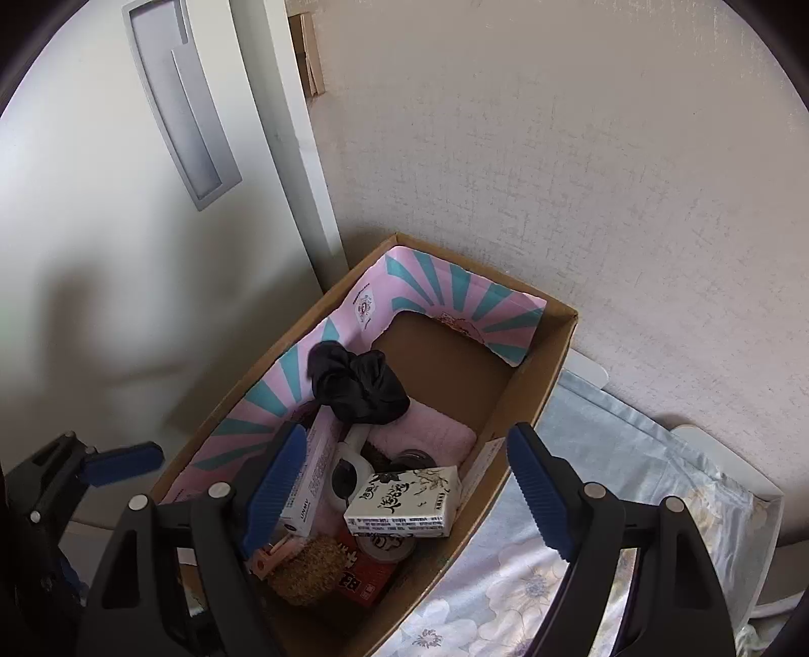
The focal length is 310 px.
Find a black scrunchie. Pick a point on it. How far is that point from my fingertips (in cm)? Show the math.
Where the fingertips would meet: pixel (404, 425), depth: about 12.9 cm
Black scrunchie: pixel (359, 382), depth: about 20.7 cm
Ahead = object depth - fingertip depth = 20.7 - 12.9 = 7.8 cm
Right of the fingertips: about -3.0 cm
Down from the fingertips: about -0.8 cm
Total distance = sqrt(ahead^2 + right^2 + down^2) = sqrt(7.8^2 + (-3.0)^2 + (-0.8)^2) = 8.4 cm
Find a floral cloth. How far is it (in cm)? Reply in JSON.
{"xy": [524, 581], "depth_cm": 19.3}
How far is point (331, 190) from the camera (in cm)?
24.5
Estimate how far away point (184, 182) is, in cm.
15.8
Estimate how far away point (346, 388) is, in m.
0.203
